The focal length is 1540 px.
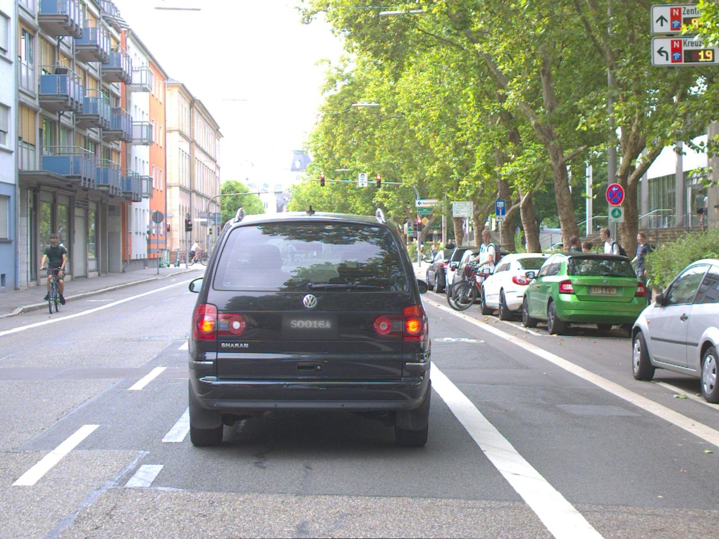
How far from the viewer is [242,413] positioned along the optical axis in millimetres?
10116

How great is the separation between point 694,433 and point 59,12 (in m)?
43.8

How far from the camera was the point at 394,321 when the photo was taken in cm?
1026

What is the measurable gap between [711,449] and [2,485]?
5427mm

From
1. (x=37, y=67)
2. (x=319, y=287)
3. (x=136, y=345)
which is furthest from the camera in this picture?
(x=37, y=67)

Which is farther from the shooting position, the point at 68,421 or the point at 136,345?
the point at 136,345

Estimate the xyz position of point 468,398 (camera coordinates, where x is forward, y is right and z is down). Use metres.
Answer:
(15.11, 1.07, 1.25)

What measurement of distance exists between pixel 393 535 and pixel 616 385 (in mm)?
9418

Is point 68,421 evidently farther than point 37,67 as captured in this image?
No

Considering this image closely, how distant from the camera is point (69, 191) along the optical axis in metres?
57.0

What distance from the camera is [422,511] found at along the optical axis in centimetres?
875

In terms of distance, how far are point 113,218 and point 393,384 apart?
60.0 metres

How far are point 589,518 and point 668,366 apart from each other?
8971mm

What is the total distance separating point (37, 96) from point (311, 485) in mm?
43138

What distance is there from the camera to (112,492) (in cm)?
916

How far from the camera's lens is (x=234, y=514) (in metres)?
8.55

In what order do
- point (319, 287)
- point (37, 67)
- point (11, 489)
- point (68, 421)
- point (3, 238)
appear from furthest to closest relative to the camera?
point (37, 67) > point (3, 238) > point (68, 421) > point (319, 287) > point (11, 489)

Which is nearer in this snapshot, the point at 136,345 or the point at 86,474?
the point at 86,474

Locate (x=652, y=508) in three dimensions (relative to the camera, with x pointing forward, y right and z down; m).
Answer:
(9.08, 1.72, 1.40)

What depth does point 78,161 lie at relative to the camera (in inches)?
2103

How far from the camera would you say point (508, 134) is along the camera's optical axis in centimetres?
6296

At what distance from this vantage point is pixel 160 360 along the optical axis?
19488 millimetres

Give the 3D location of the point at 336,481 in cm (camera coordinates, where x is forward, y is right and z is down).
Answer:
(988, -14, 135)
